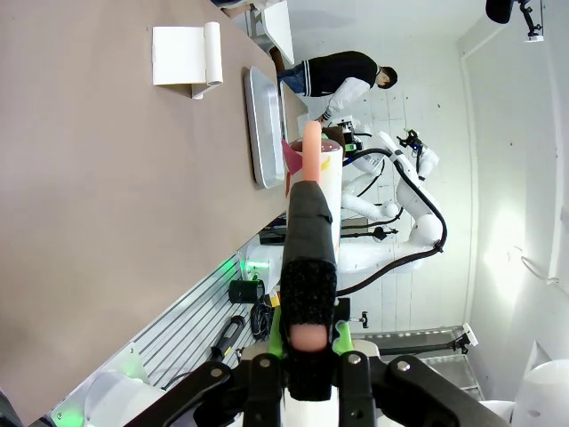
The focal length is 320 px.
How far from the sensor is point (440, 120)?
369.9cm

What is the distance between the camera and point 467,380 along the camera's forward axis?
3.10m

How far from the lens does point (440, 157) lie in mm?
3777

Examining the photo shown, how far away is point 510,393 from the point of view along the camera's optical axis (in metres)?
2.30

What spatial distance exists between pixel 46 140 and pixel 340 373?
1.065ft

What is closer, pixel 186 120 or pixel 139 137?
pixel 139 137

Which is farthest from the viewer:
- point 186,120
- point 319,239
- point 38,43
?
point 186,120

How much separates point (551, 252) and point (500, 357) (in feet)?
4.78

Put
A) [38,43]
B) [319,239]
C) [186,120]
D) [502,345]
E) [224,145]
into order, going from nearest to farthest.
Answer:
1. [319,239]
2. [38,43]
3. [186,120]
4. [224,145]
5. [502,345]

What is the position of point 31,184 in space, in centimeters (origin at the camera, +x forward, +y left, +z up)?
(23.6, 23.7, 3.2)

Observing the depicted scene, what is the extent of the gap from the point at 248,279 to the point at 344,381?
3.483ft

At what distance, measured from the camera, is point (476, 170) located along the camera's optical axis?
3.58 metres

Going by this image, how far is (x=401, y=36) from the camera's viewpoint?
361.0cm

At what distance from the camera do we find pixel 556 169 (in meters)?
1.86

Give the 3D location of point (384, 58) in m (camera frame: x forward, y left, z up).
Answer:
(3.764, -1.313, 2.108)

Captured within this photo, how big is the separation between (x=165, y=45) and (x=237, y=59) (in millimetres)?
412

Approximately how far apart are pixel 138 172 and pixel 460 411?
434mm

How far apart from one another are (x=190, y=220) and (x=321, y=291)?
475mm

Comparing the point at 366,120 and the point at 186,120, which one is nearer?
the point at 186,120

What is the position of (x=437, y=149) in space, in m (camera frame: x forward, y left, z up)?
(3.770, -1.964, 0.889)

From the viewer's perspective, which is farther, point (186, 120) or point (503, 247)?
point (503, 247)

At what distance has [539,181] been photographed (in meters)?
2.13

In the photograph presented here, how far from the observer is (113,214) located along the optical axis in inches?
13.96
